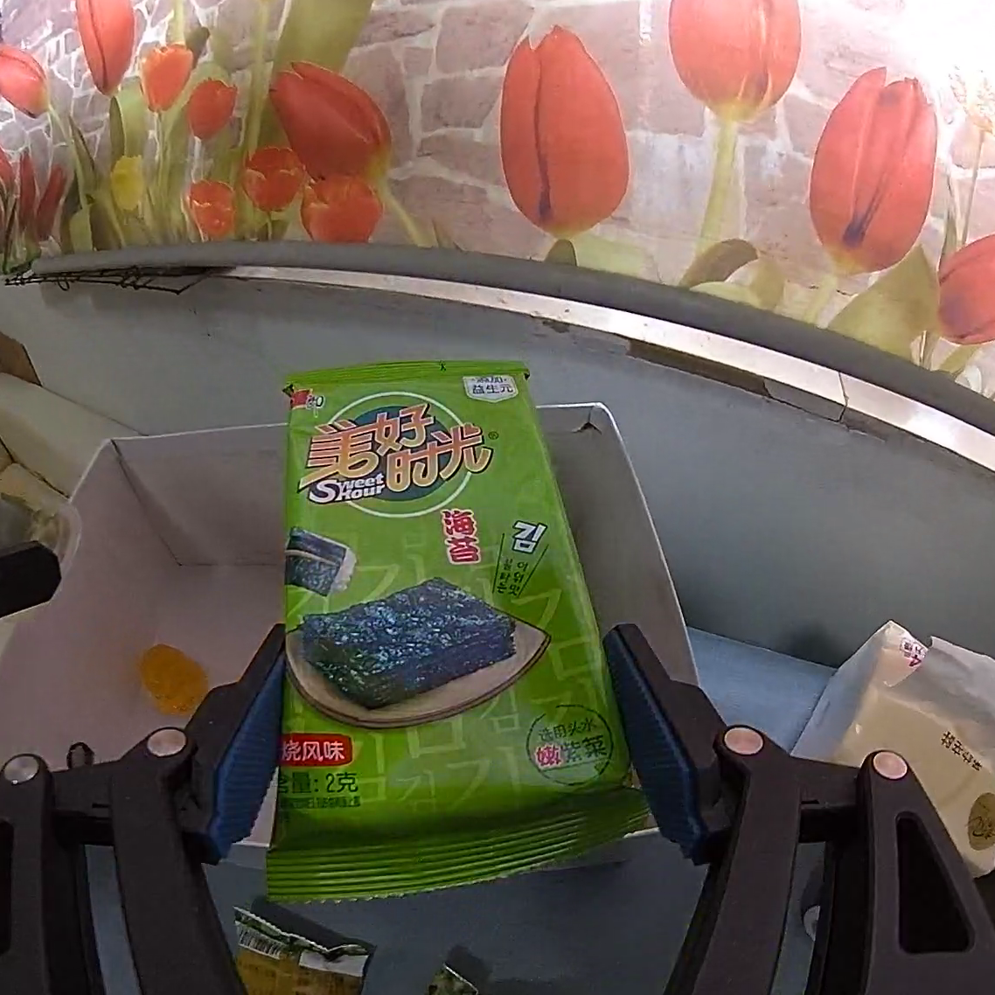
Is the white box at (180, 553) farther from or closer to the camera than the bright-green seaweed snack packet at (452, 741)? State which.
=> Farther
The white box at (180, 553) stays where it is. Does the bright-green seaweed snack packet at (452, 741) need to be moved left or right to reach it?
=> Left
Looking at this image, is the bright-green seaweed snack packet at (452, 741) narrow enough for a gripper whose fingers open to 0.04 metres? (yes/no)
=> No
